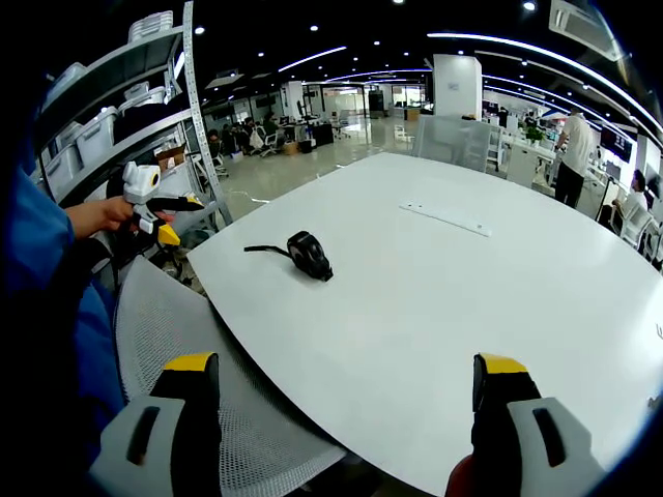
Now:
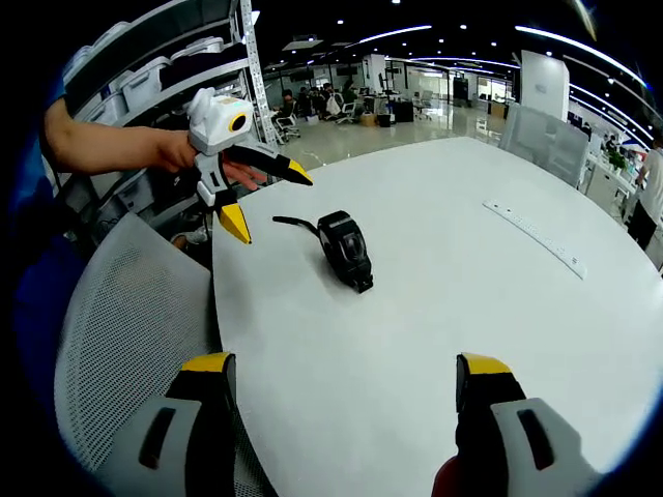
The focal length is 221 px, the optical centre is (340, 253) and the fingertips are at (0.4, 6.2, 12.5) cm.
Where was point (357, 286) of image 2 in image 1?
[323, 277]
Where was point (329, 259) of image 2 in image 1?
[298, 265]
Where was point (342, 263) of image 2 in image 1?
[310, 263]
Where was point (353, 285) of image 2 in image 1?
[320, 277]
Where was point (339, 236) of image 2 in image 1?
[306, 246]
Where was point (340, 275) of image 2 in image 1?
[309, 272]
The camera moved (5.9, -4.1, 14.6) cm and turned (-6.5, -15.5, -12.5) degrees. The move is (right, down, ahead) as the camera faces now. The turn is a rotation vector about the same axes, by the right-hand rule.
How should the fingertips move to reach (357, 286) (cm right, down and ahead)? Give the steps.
In image 1: (323, 277)
Lens distortion: small
With the camera's turn undone = (323, 277) rotated by (6.5, 15.5, 12.5) degrees = (381, 254)
Disparity in y = 254 - 286 = -32 px
Pixels from centre = 254 - 253 = 1 px
Depth = (focal length * move down - pixels from centre * move ahead) / disparity = (221 * (-4.1) - 1 * 14.6) / (-32) = (-906.1 - 14.6) / (-32) = -920.7 / (-32) = 28.8 cm
Right of the camera = (x - centre x) * depth / focal length = (357 - 340) * 28.8 / 221 = 2.2 cm
Down from the camera = (y - centre y) * depth / focal length = (286 - 253) * 28.8 / 221 = 4.3 cm
Offset = (right, down, depth) - fingertips = (2.2, 4.3, 28.8) - (0.4, 6.2, 12.5) = (1.8, -1.9, 16.3) cm
Would closing now pinch that exact spot? no
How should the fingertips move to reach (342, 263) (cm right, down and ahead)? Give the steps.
In image 1: (310, 263)
Lens distortion: small
With the camera's turn undone = (310, 263) rotated by (6.5, 15.5, 12.5) degrees = (371, 238)
Disparity in x = 371 - 342 = 29 px
Pixels from centre = 371 - 340 = 31 px
Depth = (focal length * move right - pixels from centre * move ahead) / disparity = (221 * 5.9 - 31 * 14.6) / 29 = (1303.9 - 452.6) / 29 = 851.3 / 29 = 29.4 cm
Right of the camera = (x - centre x) * depth / focal length = (342 - 340) * 29.4 / 221 = 0.3 cm
Down from the camera = (y - centre y) * depth / focal length = (263 - 253) * 29.4 / 221 = 1.3 cm
Offset = (right, down, depth) - fingertips = (0.3, 1.3, 29.4) - (0.4, 6.2, 12.5) = (-0.1, -4.9, 16.9) cm
Would closing now pinch that exact spot? no
